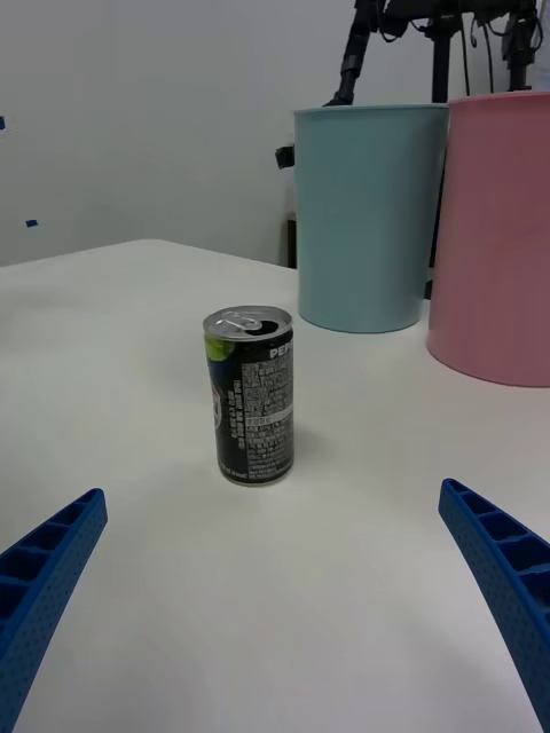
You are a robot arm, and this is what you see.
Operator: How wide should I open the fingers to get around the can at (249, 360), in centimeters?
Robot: 4.7 cm
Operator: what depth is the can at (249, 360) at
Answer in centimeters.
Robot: 24.5 cm
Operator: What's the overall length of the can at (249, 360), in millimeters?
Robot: 111 mm
